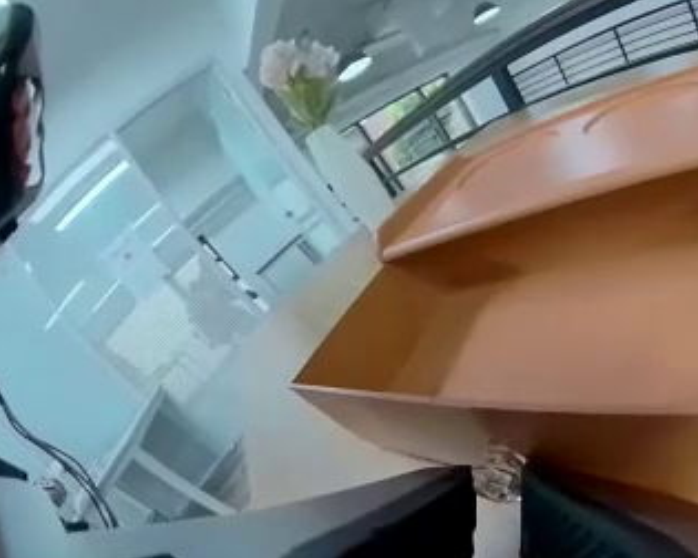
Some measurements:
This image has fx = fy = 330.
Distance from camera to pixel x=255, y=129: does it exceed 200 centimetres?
Yes
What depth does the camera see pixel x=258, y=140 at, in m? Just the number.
3.194
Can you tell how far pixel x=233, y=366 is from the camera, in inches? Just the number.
116.9
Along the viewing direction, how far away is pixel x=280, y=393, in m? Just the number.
0.447
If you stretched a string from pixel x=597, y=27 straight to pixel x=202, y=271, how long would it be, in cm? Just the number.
788.3
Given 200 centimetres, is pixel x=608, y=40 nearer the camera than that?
No
